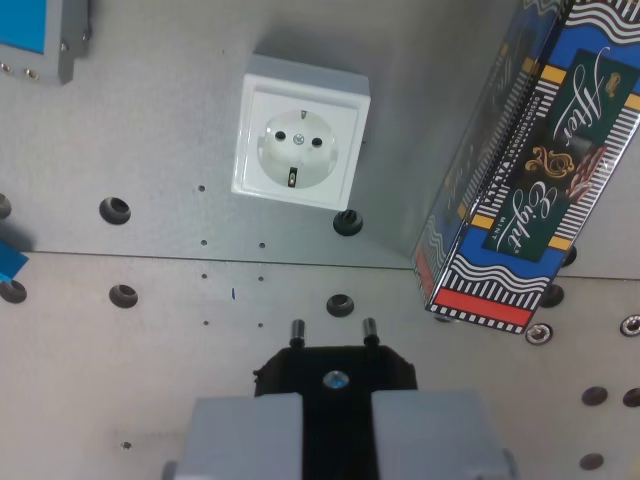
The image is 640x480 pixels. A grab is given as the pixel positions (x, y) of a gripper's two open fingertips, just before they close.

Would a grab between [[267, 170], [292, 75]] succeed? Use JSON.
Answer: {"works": false, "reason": "too_narrow"}

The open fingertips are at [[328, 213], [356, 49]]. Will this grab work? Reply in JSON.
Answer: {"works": true}

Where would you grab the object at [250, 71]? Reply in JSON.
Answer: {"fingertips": [[221, 115], [376, 143]]}

